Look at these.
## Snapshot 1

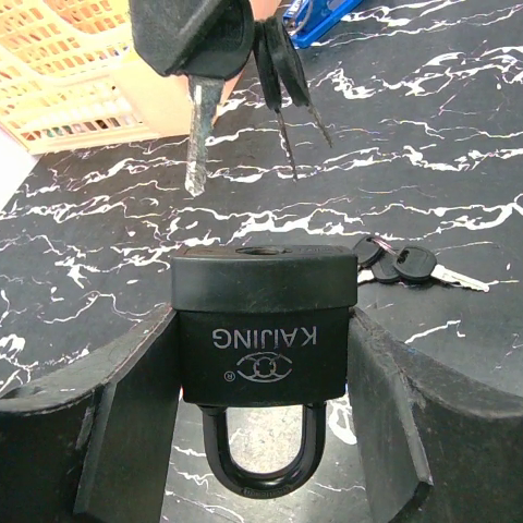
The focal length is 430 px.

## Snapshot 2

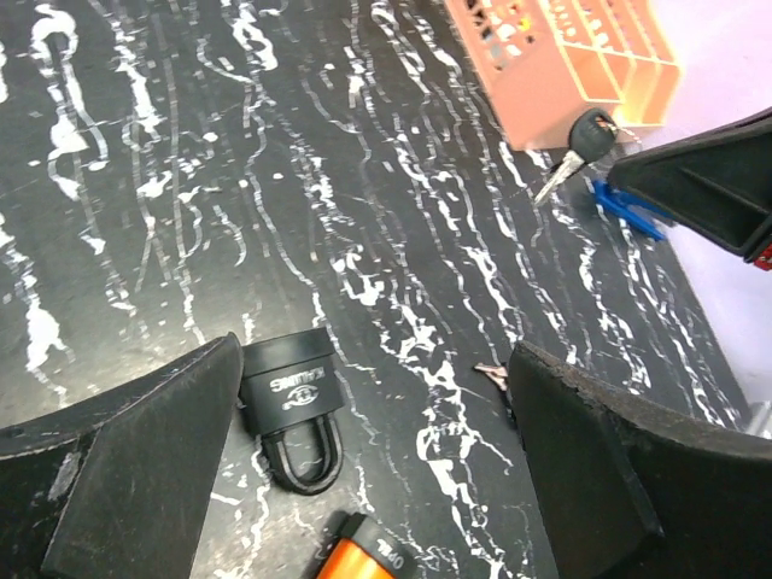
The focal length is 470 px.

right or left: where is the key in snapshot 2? right
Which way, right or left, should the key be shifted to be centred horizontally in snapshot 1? left
